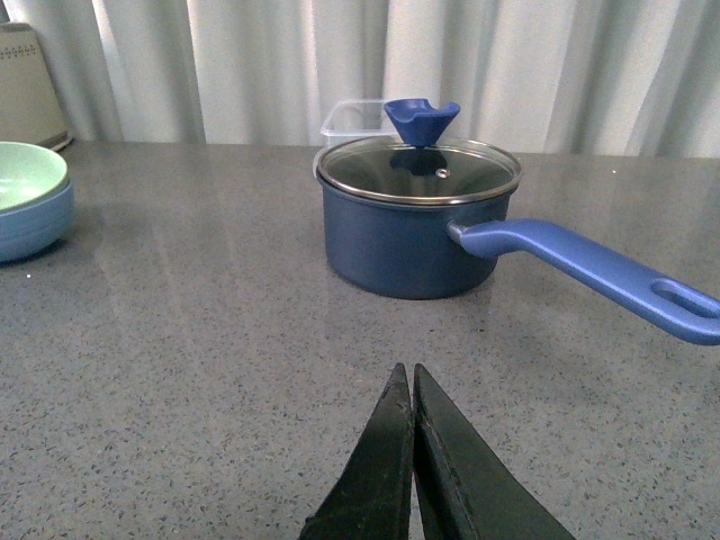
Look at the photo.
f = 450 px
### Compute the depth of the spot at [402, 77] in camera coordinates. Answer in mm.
The camera is 684 millimetres from the spot at [402, 77].

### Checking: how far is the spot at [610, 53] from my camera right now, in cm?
67.8 centimetres from the camera.

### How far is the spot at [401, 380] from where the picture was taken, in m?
I'd say 0.094 metres.

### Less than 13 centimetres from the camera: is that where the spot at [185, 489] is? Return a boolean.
False

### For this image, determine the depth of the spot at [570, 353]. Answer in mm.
It's roughly 312 millimetres from the lens.

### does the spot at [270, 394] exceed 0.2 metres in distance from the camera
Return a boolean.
True

